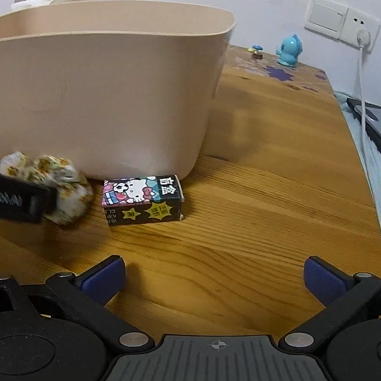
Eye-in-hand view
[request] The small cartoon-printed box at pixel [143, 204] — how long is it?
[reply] 5.3 centimetres
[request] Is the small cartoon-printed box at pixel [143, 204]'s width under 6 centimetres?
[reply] Yes
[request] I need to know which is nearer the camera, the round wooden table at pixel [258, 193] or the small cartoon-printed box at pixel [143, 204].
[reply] The small cartoon-printed box
